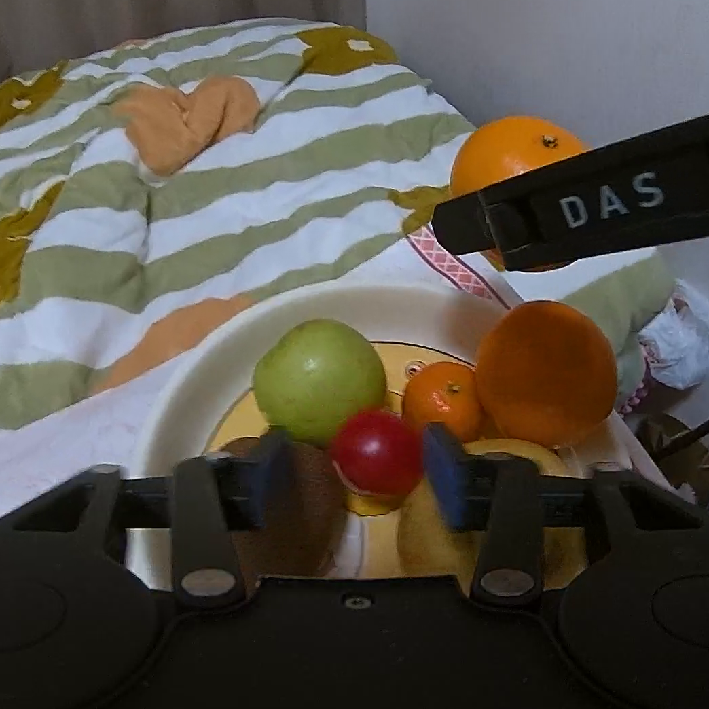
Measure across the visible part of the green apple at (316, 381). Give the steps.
Physical span ≈ 4.9 cm
Edges: (265, 417), (370, 344)
Apparent span = sqrt((370 - 265)^2 + (417 - 344)^2) = 128 px
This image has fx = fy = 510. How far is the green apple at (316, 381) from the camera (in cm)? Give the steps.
Depth = focal length * physical span / apparent span = 510 * 4.9 / 128 = 19.5 cm
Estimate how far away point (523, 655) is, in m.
0.048
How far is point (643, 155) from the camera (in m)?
0.069
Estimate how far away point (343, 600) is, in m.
0.061
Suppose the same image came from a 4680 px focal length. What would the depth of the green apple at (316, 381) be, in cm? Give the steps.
Depth = focal length * physical span / apparent span = 4680 * 4.9 / 128 = 179.2 cm
